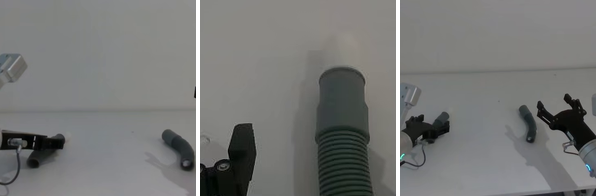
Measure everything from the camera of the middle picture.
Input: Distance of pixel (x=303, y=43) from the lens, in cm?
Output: 25.3 centimeters
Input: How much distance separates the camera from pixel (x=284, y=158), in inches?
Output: 8.0 inches
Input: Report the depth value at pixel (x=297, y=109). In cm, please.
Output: 22.2 centimeters
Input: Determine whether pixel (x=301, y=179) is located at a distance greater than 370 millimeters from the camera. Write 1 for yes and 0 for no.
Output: 0
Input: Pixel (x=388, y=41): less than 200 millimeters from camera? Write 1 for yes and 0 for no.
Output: 0
